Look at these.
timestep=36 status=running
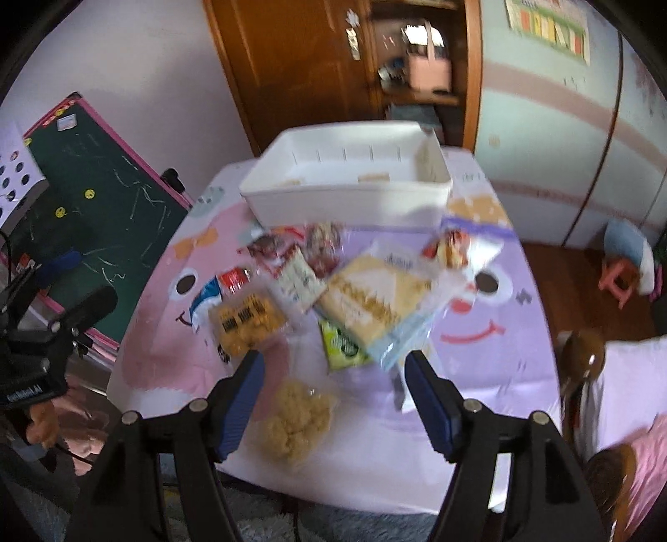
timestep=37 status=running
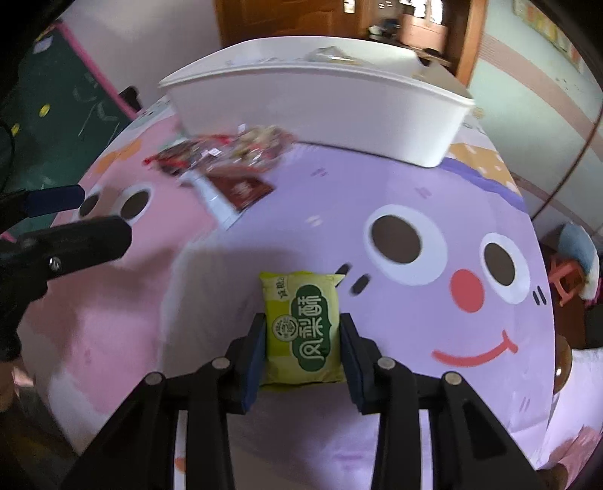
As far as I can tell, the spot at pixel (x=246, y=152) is 16.6 cm from the camera.
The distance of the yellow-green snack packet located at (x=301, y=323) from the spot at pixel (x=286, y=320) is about 0.8 cm.
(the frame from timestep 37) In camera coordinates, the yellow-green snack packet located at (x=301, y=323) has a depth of 11.1 cm.
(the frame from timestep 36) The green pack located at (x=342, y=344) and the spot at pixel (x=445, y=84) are 108.3 cm apart.
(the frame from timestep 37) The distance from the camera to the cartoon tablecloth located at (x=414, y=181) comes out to 18.4 cm.
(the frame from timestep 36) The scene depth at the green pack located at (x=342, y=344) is 26.5 cm.
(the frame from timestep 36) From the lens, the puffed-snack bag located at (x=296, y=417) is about 21.5 cm away.
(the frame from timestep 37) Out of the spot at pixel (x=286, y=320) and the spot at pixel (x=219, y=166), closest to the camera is the spot at pixel (x=286, y=320).
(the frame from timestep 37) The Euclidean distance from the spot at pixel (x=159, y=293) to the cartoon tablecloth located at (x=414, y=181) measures 23.0 cm.
